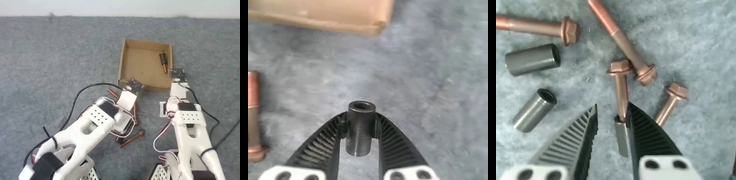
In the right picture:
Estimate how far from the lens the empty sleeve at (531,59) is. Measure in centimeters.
It's roughly 12 centimeters from the lens.

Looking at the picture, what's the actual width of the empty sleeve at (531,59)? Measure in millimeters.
roughly 16 millimeters

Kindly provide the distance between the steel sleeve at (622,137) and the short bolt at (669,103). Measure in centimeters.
It's about 5 centimeters.

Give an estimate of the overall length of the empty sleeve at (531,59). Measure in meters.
That's around 0.04 meters.

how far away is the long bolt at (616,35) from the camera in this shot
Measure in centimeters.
Estimated at 12 centimeters.

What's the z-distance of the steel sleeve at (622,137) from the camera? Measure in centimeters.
The camera is 14 centimeters from the steel sleeve at (622,137).

